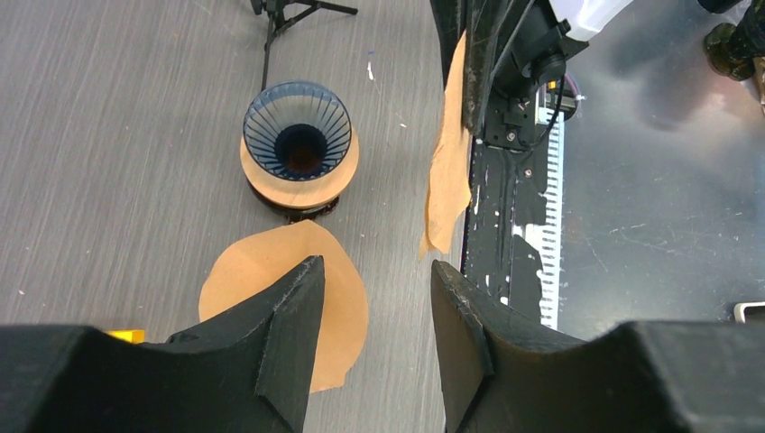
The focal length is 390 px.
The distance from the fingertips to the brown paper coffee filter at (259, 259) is 148 millimetres.
